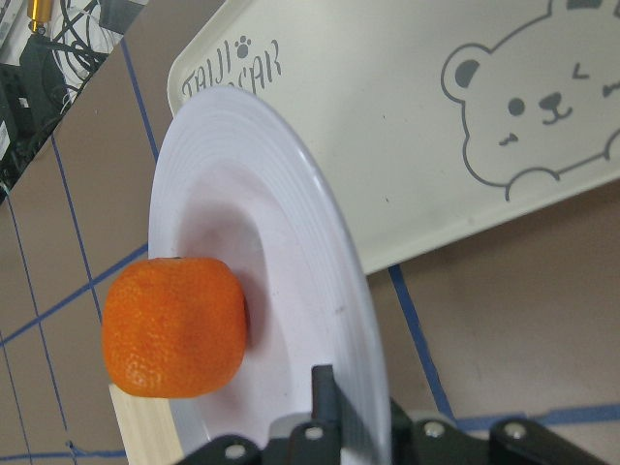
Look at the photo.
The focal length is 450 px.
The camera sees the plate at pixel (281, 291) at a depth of 20.3 cm.
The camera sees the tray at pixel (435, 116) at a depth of 29.9 cm.
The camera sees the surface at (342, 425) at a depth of 12.7 cm.
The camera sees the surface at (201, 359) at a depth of 20.5 cm.
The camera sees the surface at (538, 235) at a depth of 26.9 cm.
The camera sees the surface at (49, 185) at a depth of 70.3 cm.
